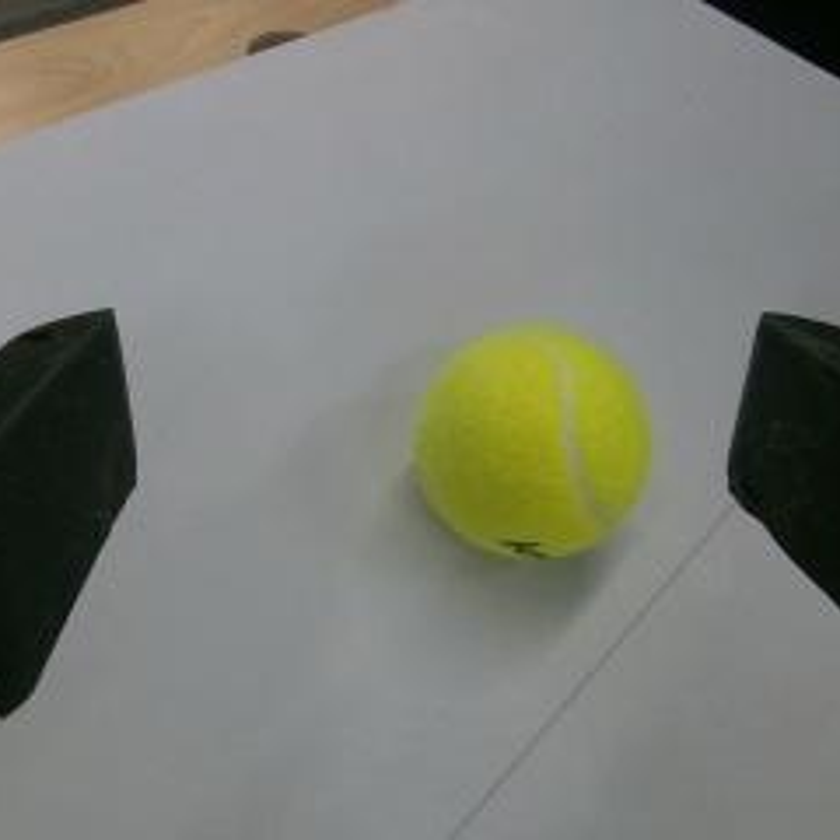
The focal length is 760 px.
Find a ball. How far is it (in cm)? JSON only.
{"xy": [537, 439], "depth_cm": 19.0}
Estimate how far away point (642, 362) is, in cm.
29.2
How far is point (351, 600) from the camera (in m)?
0.219
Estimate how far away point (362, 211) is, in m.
0.317
